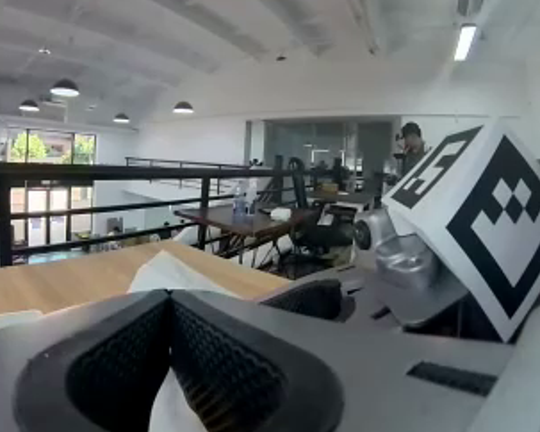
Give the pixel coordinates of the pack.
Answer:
(171,279)

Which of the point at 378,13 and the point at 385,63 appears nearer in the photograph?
the point at 378,13

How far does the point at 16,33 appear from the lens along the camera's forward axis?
258.3 cm

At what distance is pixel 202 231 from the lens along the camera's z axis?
2025mm

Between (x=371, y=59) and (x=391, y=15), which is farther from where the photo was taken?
(x=371, y=59)

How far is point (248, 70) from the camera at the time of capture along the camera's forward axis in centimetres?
548.5

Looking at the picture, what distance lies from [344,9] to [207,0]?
7.259 ft

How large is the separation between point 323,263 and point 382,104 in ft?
11.334

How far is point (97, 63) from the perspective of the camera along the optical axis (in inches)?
157.28

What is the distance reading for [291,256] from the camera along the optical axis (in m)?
3.272

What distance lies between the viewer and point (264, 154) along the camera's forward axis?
5730mm

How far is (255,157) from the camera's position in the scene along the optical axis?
5.686m

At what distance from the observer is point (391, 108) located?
4.890 m

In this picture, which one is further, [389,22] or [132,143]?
[132,143]

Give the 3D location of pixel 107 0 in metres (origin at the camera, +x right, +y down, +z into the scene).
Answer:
(-2.213, -3.230, 2.681)

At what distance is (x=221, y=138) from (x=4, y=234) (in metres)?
5.088

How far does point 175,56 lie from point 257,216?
4.569 metres

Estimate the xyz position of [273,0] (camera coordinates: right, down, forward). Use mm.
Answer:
(283, -3125, 3334)
